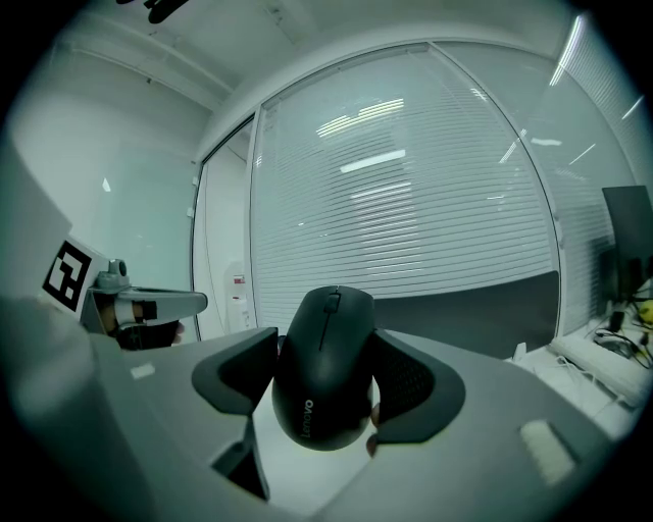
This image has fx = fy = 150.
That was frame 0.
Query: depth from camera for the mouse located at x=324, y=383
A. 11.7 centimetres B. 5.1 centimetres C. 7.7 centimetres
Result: C.
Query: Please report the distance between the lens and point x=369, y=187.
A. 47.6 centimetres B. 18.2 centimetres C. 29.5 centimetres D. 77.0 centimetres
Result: A.
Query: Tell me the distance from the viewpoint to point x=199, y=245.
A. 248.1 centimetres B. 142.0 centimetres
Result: B.
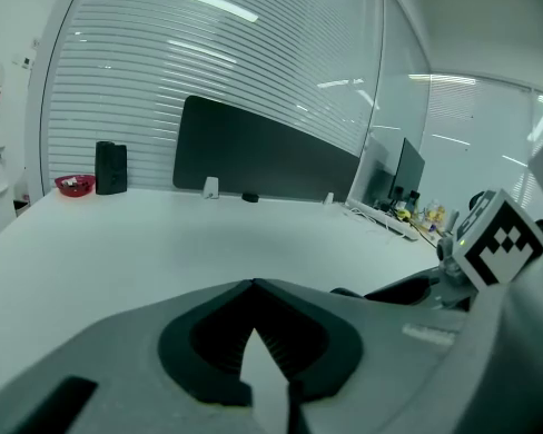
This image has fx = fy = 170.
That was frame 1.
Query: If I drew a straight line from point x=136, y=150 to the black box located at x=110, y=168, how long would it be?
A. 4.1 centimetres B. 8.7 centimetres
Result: B.
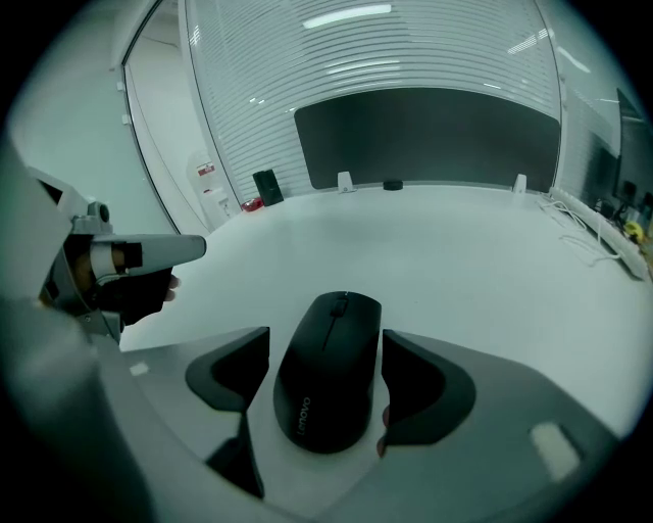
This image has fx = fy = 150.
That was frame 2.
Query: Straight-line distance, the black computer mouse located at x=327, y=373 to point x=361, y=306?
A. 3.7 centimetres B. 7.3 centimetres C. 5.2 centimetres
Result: C.
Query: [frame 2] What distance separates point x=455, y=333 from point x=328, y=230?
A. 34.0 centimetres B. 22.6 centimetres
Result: B.
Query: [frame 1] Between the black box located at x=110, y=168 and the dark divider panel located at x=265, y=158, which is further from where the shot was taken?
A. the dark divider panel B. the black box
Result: A.
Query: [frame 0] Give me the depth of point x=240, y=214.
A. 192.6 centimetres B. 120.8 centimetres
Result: A.
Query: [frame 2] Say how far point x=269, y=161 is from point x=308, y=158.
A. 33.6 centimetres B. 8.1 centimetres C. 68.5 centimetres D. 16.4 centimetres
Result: D.
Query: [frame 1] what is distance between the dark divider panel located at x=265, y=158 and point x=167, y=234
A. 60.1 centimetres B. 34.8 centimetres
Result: B.
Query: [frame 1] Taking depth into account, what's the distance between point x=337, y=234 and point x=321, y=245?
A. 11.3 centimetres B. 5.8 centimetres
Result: A.
